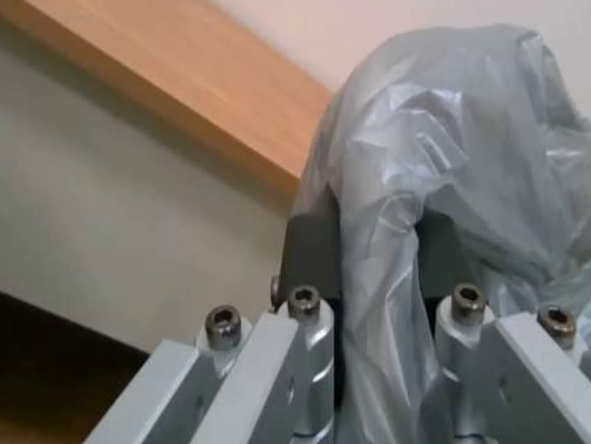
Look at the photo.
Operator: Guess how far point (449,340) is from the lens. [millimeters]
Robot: 92 mm.
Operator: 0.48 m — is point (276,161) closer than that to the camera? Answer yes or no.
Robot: Yes.
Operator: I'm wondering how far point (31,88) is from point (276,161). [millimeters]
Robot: 138 mm.
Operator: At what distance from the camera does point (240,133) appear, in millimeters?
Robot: 247 mm.
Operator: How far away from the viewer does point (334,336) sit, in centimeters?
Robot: 10.3 cm.
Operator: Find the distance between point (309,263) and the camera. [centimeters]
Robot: 11.1 cm.
